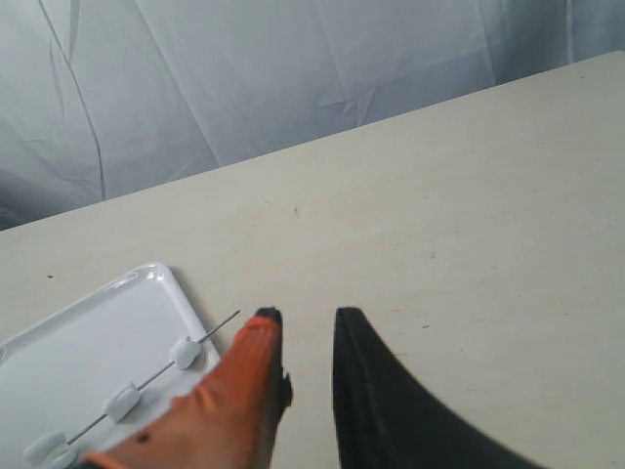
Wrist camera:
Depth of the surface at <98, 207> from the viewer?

0.725m

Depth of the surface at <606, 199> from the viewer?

0.398m

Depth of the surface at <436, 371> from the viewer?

0.313m

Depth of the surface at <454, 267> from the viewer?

0.387m

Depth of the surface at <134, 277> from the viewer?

0.506m

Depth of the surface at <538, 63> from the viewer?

0.729m

